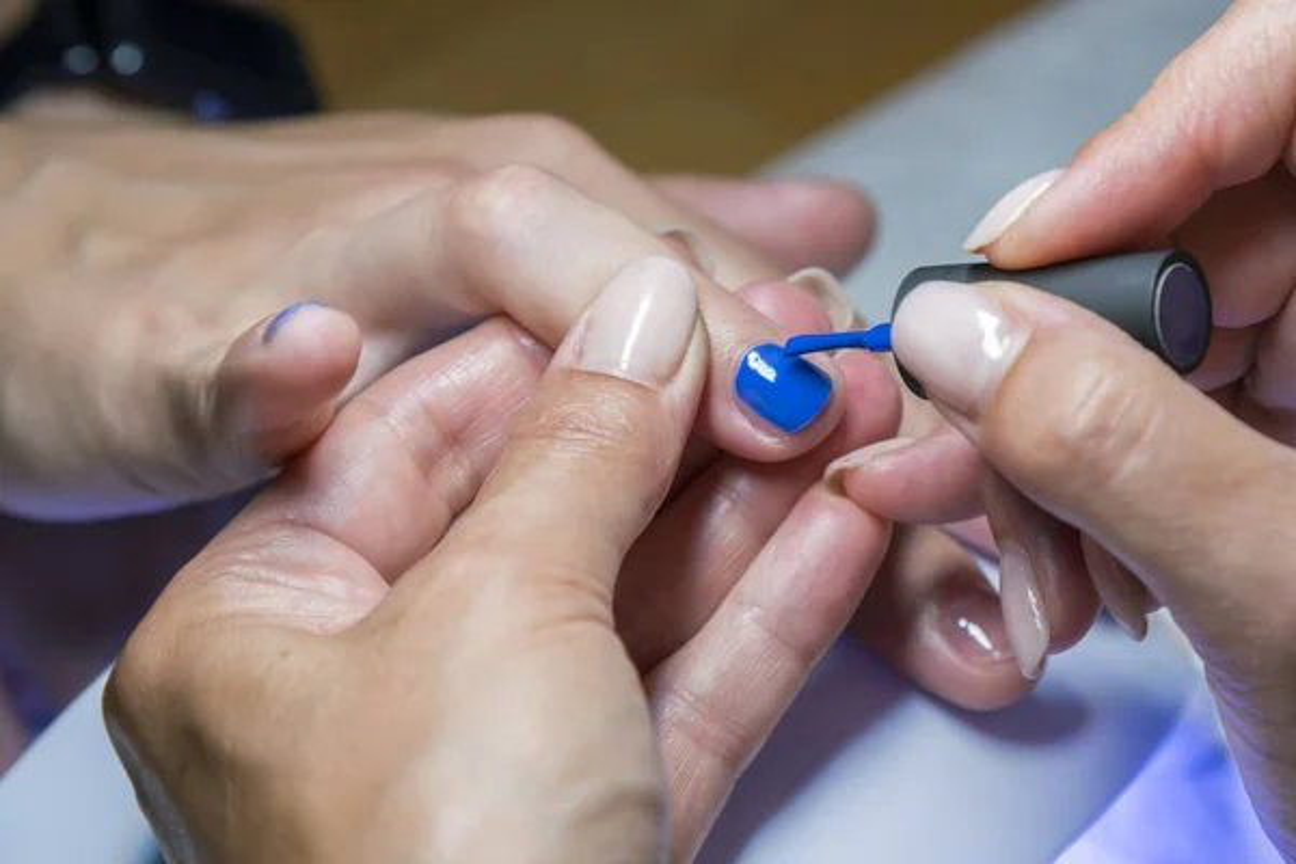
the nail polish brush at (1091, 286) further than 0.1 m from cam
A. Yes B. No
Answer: A. Yes
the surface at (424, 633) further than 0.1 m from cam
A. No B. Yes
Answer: B. Yes
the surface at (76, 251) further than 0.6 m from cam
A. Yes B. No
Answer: B. No
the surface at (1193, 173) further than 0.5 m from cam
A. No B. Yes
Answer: A. No
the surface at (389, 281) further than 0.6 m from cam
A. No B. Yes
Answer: A. No
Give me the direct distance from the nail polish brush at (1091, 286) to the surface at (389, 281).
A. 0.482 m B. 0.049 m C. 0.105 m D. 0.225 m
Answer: C. 0.105 m
